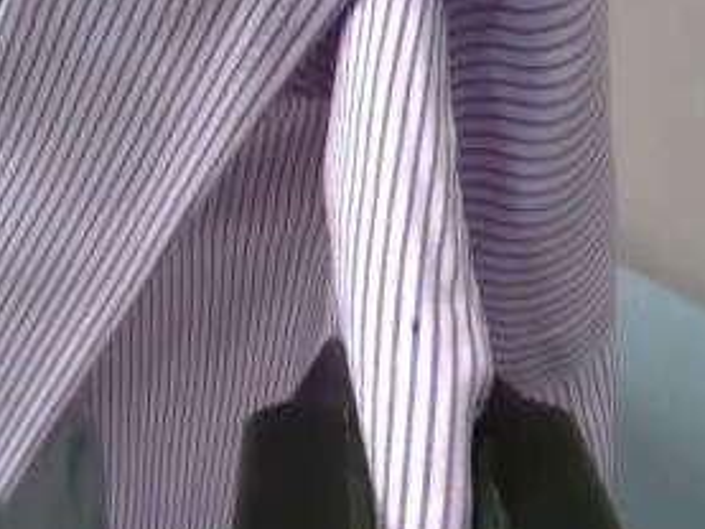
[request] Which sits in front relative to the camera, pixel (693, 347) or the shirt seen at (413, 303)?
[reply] The shirt seen at (413, 303)
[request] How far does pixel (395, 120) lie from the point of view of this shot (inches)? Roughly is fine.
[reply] Approximately 5 in
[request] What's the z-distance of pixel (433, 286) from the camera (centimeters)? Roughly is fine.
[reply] Approximately 12 cm
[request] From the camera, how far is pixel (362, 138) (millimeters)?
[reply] Approximately 128 mm
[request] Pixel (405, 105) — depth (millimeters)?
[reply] Approximately 128 mm
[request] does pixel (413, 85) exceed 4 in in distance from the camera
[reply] Yes
